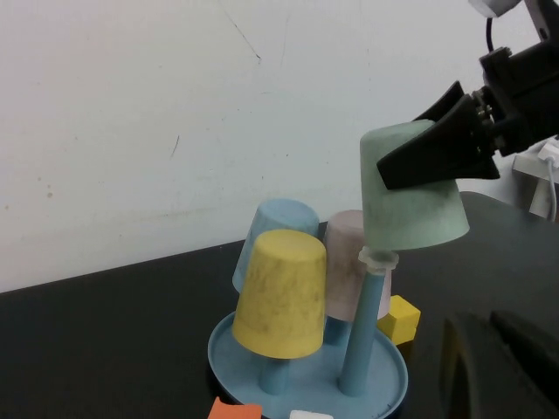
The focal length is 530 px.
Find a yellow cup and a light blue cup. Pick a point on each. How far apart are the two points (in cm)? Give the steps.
Yellow cup: pixel (278, 323), depth ≈ 37.1 cm
Light blue cup: pixel (290, 214), depth ≈ 46.5 cm
Difference across the image ≈ 7.7 cm
Depth difference = 46.5 − 37.1 = 9.4 cm
Total distance = √(difference across the image² + depth difference²) = √(7.7² + 9.4²) = 12.2 cm
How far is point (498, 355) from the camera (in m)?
0.092
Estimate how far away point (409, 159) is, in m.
0.352
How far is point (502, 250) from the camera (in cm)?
85.8
